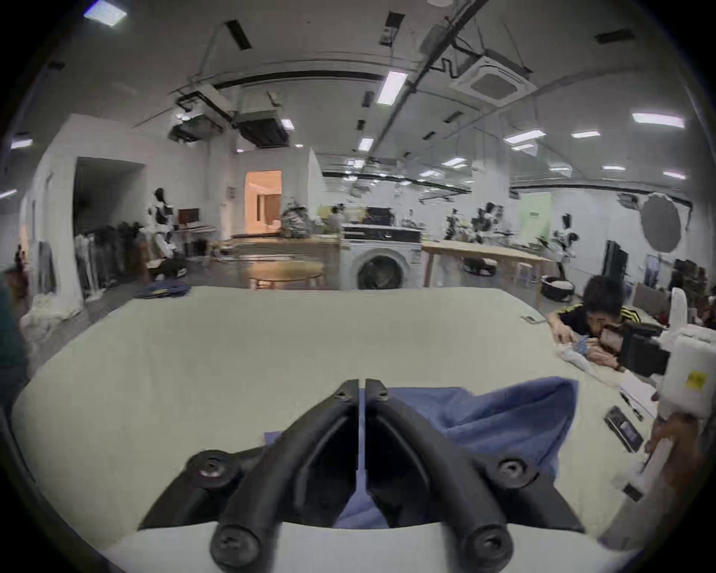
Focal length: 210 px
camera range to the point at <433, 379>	18.2 in
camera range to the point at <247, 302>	34.9 in
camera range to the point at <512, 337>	25.2 in
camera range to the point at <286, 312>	32.1 in
